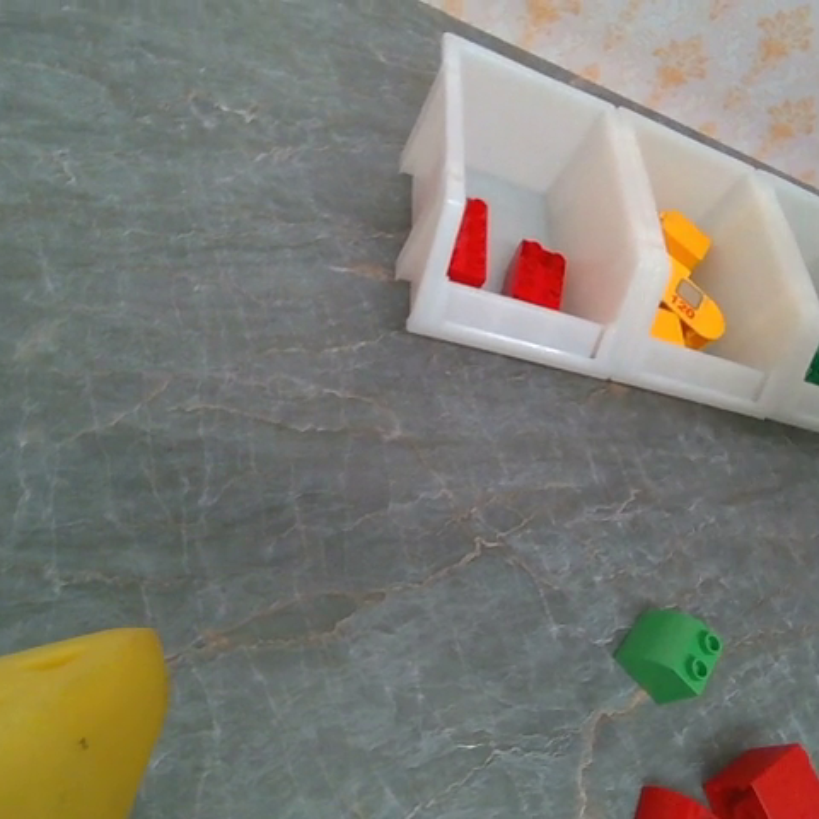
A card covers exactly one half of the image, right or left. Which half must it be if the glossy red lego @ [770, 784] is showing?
left
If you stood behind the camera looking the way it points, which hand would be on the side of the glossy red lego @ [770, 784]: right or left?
right
